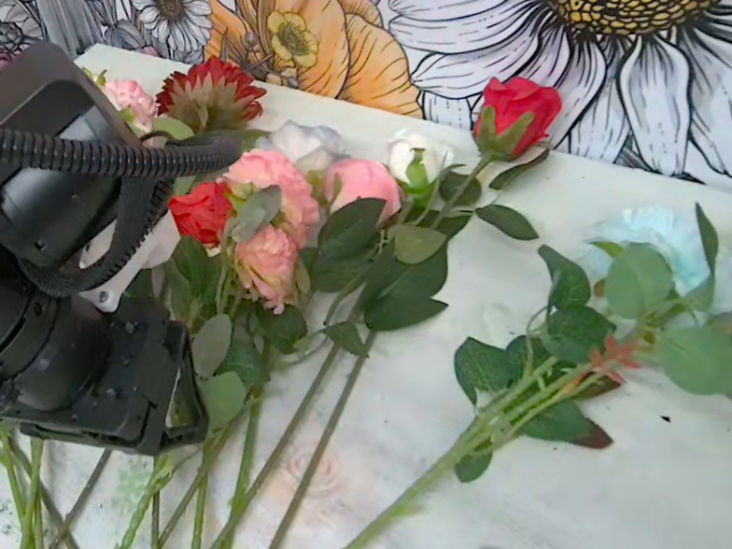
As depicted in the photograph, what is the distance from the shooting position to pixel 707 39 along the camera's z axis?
1.647 feet

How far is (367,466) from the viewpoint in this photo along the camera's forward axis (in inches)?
15.69

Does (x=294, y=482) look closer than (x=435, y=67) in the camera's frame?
Yes

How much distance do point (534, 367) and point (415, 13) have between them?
0.31m

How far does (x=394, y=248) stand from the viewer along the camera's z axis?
479mm

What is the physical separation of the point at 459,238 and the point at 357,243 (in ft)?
0.29

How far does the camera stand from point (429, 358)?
0.45 metres

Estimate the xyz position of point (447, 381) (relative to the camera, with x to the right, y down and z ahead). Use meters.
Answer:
(0.044, 0.061, 0.437)

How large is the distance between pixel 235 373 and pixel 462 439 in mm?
132

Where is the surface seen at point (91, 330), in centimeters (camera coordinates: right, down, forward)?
(-12.4, 2.6, 26.9)

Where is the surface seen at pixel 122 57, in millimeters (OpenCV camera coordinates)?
(-300, -256, 734)

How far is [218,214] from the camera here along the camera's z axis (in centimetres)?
46.9

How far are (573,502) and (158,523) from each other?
22.2 cm

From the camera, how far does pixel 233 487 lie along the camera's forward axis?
38.3cm

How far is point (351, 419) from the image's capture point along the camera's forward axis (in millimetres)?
417

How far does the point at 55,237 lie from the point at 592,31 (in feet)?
1.47

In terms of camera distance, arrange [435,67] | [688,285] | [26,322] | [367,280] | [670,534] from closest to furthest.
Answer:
[26,322]
[670,534]
[688,285]
[367,280]
[435,67]

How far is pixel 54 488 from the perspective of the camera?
372 mm

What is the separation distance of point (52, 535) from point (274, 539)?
5.26 inches

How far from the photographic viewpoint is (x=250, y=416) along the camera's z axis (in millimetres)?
408

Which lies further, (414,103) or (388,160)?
(414,103)

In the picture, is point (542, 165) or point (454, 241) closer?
point (454, 241)

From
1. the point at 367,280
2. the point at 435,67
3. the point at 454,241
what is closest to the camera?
the point at 367,280
